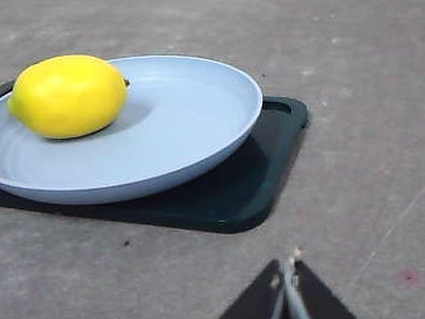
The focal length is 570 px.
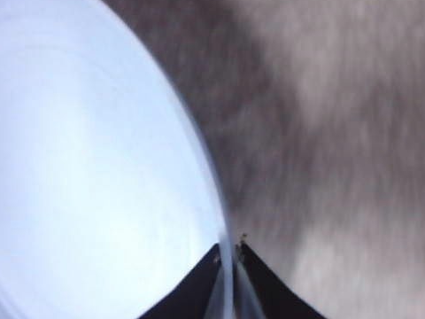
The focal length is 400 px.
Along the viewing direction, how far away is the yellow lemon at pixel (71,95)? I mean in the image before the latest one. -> Approximately 0.400 m
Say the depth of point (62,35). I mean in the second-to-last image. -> Approximately 0.646 m
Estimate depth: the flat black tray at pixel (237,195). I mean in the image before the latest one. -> Approximately 0.356 m
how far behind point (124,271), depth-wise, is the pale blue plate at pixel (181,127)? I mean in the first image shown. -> Approximately 0.107 m
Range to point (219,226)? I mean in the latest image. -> Approximately 0.125 m
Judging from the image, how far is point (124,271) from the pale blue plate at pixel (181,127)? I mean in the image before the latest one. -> Approximately 0.139 m
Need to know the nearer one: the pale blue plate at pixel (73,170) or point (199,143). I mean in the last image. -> Point (199,143)
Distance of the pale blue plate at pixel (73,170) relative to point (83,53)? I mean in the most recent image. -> Approximately 0.049 m
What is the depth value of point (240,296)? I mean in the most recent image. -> Approximately 0.108 m
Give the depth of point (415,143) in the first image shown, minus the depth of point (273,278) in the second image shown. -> 0.292 m
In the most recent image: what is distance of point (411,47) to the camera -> Approximately 0.114 m
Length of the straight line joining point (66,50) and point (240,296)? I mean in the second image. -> Approximately 0.113 m
